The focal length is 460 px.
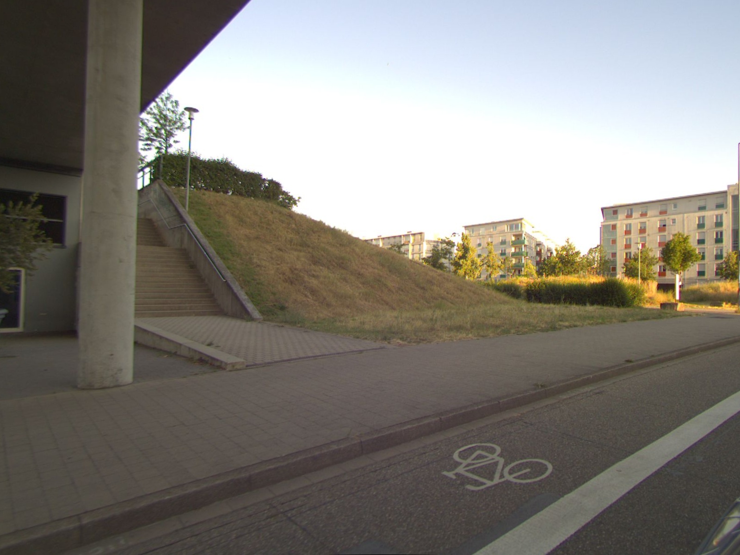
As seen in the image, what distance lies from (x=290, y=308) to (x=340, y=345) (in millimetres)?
6067

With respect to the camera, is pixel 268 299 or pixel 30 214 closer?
pixel 30 214

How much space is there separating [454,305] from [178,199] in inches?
506

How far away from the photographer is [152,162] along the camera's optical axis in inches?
862

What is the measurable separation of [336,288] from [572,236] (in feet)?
183

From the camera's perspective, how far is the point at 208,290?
51.5ft

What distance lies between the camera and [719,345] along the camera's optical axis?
34.3 feet

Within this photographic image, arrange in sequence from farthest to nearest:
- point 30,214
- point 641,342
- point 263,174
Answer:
point 263,174 > point 641,342 > point 30,214

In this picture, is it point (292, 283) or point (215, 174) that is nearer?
point (292, 283)

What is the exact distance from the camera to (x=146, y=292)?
14.2 m

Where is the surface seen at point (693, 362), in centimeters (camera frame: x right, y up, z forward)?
(594, -151, 827)

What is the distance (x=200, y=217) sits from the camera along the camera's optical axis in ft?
62.7

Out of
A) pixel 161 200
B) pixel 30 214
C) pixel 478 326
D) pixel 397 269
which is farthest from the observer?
pixel 397 269

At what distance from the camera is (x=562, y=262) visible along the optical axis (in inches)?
2428

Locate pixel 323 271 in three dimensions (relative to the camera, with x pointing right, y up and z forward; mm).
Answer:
(-1910, 232, 18943)

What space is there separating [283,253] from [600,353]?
13309 millimetres

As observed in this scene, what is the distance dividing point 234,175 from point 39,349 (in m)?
15.8

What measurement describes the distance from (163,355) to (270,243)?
11.9m

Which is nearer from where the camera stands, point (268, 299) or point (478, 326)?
point (478, 326)

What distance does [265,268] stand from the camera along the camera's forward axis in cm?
1685

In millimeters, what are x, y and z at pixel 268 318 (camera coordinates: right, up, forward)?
(-2929, -1143, 13454)

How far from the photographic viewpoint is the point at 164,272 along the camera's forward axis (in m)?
15.7

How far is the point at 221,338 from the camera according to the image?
376 inches
